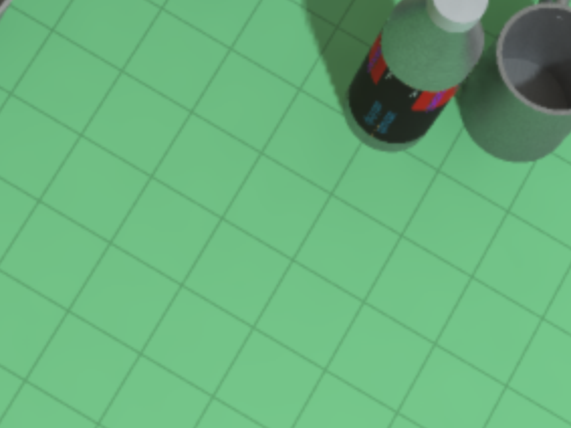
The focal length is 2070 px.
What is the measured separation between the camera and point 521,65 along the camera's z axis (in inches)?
50.18

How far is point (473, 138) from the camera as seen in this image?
4.119 feet

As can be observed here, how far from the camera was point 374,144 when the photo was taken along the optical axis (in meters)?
1.238

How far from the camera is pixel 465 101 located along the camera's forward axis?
4.104ft

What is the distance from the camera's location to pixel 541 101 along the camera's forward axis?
1269mm

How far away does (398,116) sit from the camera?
1.191 m

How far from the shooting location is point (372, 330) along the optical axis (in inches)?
47.54

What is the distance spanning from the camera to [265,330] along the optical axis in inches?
47.07
